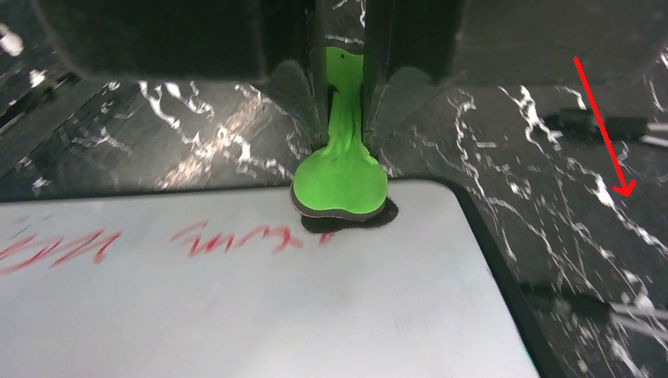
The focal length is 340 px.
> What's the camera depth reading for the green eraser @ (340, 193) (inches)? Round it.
5 inches
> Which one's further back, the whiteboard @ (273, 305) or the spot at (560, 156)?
the spot at (560, 156)
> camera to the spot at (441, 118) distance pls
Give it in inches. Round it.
11 inches
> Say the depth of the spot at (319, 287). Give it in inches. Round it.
4 inches
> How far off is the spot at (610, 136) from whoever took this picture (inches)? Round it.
11 inches
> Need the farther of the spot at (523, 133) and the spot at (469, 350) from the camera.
the spot at (523, 133)
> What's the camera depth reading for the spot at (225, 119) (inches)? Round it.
10 inches
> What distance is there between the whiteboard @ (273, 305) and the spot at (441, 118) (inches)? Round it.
9 inches
